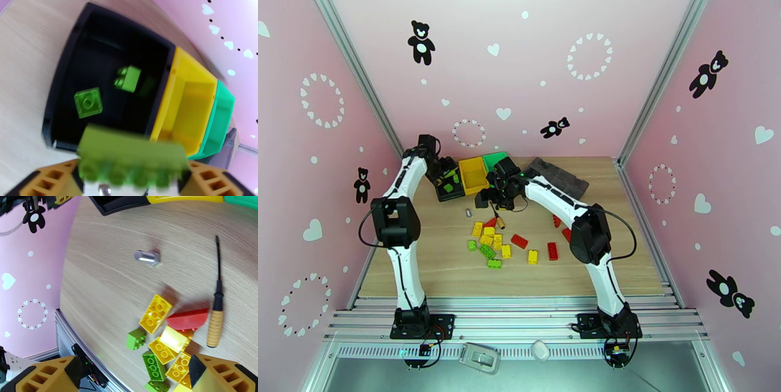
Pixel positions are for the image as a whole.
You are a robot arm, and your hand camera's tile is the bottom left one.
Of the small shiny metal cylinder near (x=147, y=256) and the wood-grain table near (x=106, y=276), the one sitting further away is the wood-grain table.
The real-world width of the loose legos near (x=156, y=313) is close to 3.4cm.
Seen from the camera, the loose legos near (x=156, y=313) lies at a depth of 21.7cm.
